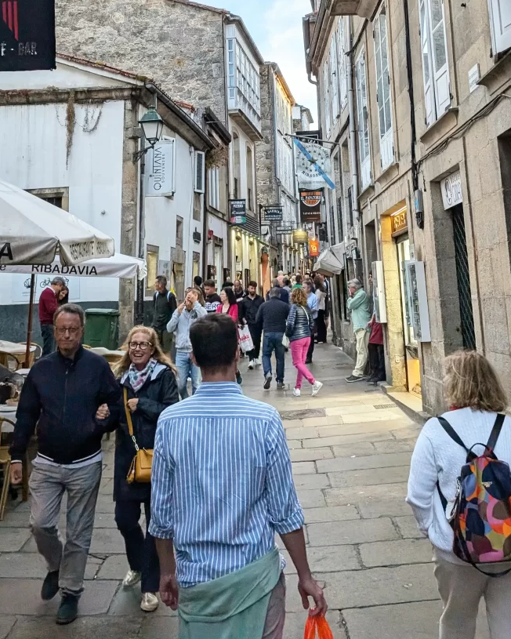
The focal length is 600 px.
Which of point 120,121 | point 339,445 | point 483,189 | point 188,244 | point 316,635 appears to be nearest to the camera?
point 316,635

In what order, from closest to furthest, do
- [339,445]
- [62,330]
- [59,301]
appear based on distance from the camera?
1. [62,330]
2. [339,445]
3. [59,301]

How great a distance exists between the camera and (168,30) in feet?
78.3

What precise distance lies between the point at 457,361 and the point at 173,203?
17164mm

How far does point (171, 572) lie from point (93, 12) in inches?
989

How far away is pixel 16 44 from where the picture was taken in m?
4.79

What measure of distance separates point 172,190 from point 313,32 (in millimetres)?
6892

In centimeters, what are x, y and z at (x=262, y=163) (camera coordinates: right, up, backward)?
(50, 1047, -3948)

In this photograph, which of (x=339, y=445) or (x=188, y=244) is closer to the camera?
(x=339, y=445)

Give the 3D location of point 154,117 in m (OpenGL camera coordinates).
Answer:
(-2.20, 4.40, -12.83)

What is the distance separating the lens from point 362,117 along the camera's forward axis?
12.8 meters

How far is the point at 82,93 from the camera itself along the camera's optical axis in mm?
15776

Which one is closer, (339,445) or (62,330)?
(62,330)

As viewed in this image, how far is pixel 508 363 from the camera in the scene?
18.5 ft

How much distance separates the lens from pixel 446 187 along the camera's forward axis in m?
7.65

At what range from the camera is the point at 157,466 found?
6.86 ft

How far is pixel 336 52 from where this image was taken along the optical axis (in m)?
15.3

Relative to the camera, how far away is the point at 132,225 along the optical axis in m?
15.6

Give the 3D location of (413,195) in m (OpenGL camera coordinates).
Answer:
(2.29, 1.80, -8.54)

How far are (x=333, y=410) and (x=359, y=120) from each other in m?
7.07

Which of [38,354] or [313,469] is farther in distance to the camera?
[38,354]

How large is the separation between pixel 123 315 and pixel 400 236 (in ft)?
25.6

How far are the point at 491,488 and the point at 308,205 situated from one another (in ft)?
69.7
